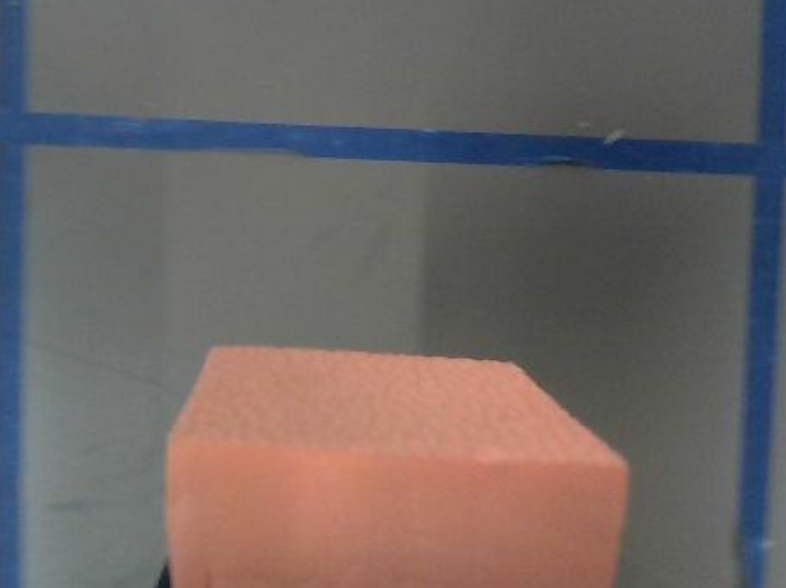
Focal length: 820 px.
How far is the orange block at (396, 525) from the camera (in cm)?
10.5
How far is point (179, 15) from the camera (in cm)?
25.1
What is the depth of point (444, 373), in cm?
15.1
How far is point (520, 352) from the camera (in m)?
0.26
